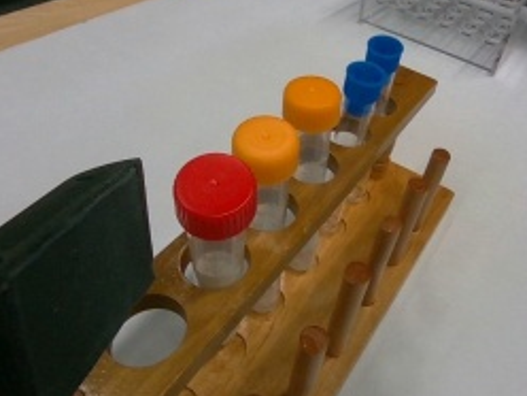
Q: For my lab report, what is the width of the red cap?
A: Roughly 0.020 meters.
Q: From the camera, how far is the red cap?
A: 0.118 meters.
